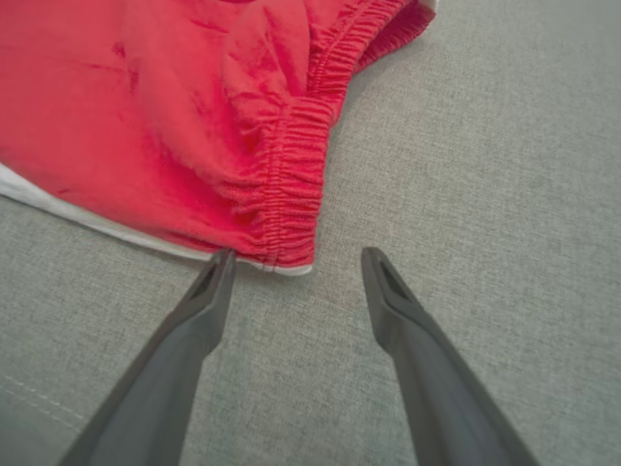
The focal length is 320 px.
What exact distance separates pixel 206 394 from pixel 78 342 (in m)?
0.052

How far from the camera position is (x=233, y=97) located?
0.394 feet

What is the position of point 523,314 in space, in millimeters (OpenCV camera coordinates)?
(79, 30, 123)

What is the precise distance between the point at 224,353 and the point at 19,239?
10.1cm

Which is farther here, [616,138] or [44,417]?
[616,138]

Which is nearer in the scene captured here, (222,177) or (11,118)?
(222,177)

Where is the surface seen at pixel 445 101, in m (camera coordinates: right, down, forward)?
(0.070, -0.068, 0.168)

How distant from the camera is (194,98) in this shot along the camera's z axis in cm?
12.9

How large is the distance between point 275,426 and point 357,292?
0.175ft

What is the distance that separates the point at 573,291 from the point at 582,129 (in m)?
0.096

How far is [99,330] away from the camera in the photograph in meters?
0.111

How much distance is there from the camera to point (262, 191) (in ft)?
0.364

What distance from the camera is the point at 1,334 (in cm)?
10.8

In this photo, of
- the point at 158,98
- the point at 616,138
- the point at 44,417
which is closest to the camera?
the point at 44,417

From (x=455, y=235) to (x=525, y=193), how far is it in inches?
1.65

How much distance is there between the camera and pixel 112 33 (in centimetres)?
16.2

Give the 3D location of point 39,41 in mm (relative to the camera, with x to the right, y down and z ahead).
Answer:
(-149, -106, 157)

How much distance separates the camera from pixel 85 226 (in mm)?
125

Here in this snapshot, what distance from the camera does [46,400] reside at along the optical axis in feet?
0.332

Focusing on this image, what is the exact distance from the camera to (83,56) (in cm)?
15.5

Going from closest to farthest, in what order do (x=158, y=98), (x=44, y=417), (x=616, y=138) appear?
(x=44, y=417)
(x=158, y=98)
(x=616, y=138)

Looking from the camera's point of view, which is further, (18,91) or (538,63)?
(538,63)

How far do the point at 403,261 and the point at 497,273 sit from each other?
0.037 metres
